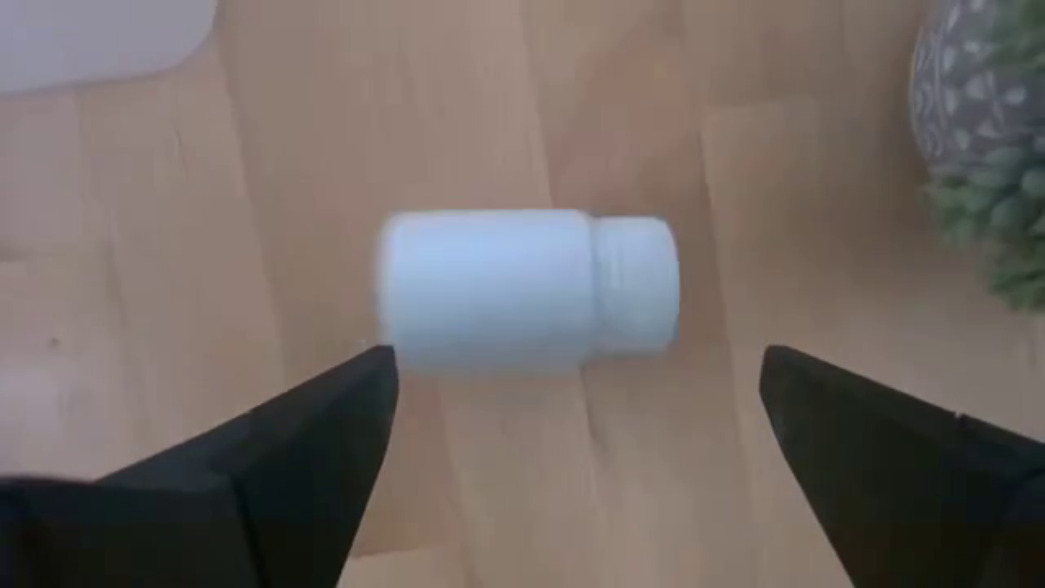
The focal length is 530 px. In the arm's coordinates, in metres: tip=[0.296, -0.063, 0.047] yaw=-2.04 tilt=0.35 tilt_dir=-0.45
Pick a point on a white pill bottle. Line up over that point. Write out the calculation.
White pill bottle: pixel (523, 286)
Where the gripper would land: (554, 345)
Offset right in the image ≈ -0.011 m
Offset up in the image ≈ 0.019 m
Image right, in the arm's axes = (cos(yaw), sin(yaw)) = (cos(-2.04), sin(-2.04)) = (-0.452, -0.892)
Image up, in the arm's axes = (-sin(yaw), cos(yaw)) = (0.892, -0.452)
Move = offset right · image right + offset up · image up = -0.011 · (-0.452, -0.892) + 0.019 · (0.892, -0.452) = (0.022, 0.001) m
New position = tip + move = (0.296, -0.063) + (0.022, 0.001) = (0.318, -0.062) m
Distance to move = √(0.022² + 0.001²) = 0.022 m
Already lined up (within 0.02 m)? 0.022 ≥ 0.02, so no
